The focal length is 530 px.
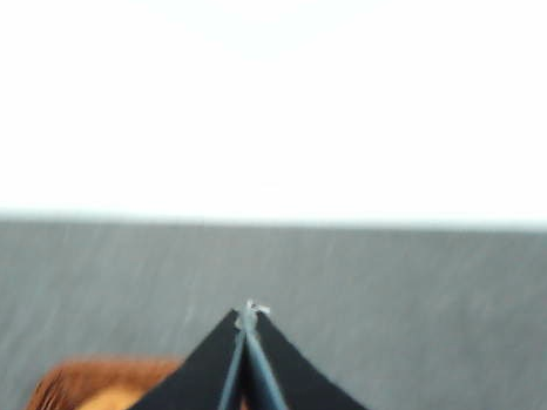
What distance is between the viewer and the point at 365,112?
26.93 inches

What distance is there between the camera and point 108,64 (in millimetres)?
658

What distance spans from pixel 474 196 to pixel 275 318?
0.335 m

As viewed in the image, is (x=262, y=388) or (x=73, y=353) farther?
(x=73, y=353)

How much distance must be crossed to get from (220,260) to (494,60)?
420 mm

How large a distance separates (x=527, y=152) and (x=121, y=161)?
54.2cm

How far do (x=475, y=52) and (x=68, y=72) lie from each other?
0.497 meters

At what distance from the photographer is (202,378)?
9.0 centimetres

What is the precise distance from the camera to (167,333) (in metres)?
0.601

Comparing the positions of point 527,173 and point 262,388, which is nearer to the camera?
point 262,388

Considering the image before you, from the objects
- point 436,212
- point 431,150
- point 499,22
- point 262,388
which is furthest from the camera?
point 436,212

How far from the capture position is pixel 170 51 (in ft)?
2.125

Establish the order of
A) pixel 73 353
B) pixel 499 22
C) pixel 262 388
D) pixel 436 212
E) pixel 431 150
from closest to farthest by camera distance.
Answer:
pixel 262 388
pixel 73 353
pixel 499 22
pixel 431 150
pixel 436 212

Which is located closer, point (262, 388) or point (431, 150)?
point (262, 388)

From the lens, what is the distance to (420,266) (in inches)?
27.87

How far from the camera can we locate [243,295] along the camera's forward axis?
65.7 centimetres

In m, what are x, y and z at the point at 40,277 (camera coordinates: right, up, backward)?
(-0.302, -0.095, -0.675)

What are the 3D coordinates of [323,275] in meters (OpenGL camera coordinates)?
(0.065, -0.092, -0.689)

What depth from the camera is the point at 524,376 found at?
561 millimetres

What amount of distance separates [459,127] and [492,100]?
0.159 ft

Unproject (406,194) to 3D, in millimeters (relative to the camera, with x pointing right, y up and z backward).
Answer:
(185, 15, -748)

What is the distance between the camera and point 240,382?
10.7 cm

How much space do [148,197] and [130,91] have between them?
16.2 cm
